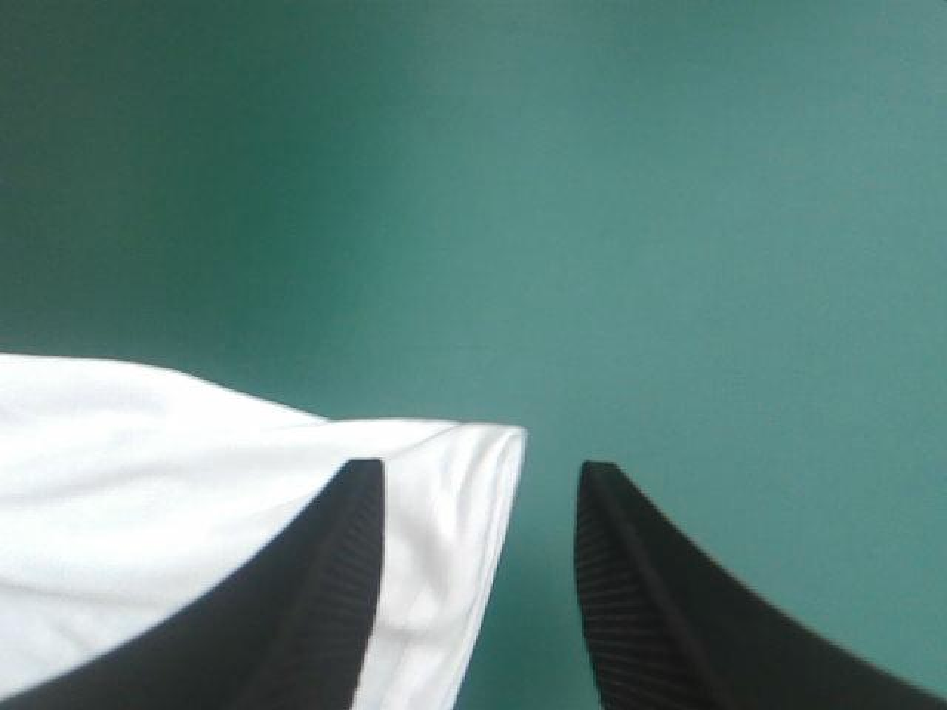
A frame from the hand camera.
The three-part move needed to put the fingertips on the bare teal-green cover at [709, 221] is 4 inches to the right, 0 inches up and 7 inches forward.
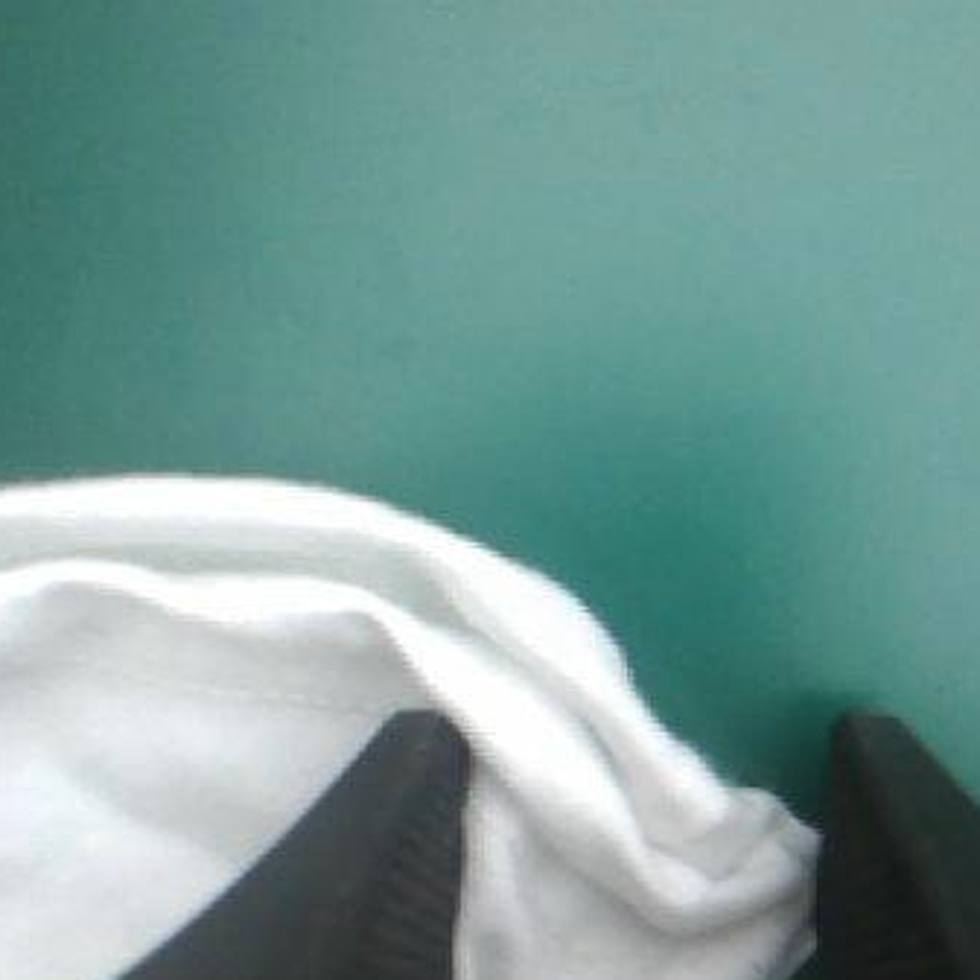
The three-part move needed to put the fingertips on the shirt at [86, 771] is 2 inches to the left, 0 inches up and 0 inches forward.
